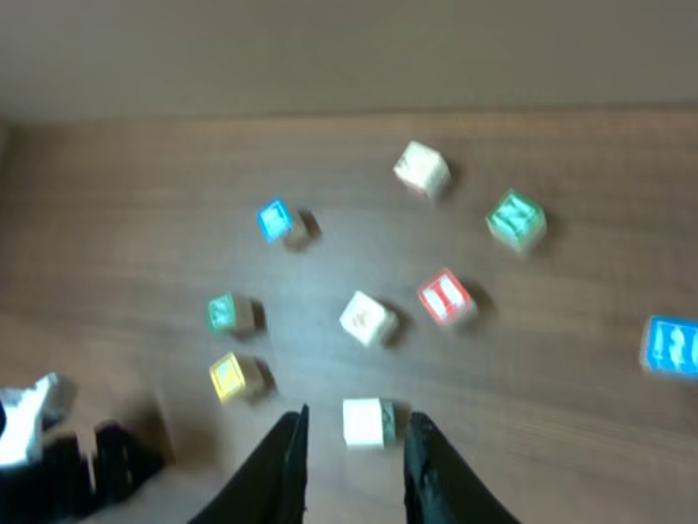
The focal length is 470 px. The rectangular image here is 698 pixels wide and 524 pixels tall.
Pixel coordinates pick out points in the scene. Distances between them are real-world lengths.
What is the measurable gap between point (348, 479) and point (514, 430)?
136 millimetres

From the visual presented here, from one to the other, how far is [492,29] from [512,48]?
0.078 feet

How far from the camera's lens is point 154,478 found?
45.3cm

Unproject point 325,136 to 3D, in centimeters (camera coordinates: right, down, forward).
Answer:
(-2.4, -12.8, 48.2)

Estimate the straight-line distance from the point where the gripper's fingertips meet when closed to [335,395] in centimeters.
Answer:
31.6

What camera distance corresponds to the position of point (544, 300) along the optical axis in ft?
1.156

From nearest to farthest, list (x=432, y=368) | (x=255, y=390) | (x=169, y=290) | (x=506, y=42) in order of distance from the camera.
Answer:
(x=506, y=42) < (x=432, y=368) < (x=255, y=390) < (x=169, y=290)

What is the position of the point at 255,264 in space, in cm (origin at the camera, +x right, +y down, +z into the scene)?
(-9.3, 0.2, 47.3)

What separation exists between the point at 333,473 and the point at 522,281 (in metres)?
0.215

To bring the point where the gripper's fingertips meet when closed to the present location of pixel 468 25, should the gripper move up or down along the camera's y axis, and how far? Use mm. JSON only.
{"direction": "up", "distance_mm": 198}

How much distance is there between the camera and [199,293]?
1.619ft

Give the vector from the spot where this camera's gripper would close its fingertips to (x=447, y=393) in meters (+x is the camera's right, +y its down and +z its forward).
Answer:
(0.075, 0.067, 0.268)

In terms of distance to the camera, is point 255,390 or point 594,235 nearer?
point 594,235

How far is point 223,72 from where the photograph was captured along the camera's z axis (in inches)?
18.08

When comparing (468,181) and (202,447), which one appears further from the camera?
(202,447)

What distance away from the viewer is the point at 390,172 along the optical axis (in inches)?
17.25

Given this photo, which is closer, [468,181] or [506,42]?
[506,42]

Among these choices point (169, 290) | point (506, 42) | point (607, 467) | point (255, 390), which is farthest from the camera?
point (169, 290)

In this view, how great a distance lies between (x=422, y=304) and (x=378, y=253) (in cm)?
6.2

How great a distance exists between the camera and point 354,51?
38.2 centimetres

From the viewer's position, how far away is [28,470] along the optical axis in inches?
14.23

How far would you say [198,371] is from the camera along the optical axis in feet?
1.531

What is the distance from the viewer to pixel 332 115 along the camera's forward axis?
1.592ft

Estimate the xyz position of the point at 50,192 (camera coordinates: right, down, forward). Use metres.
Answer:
(-0.416, -0.096, 0.659)

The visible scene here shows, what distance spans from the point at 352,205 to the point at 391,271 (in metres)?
0.078

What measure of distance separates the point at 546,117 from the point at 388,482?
322 mm

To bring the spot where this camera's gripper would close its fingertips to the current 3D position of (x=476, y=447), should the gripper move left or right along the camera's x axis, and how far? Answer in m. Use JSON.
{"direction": "right", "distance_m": 0.092}
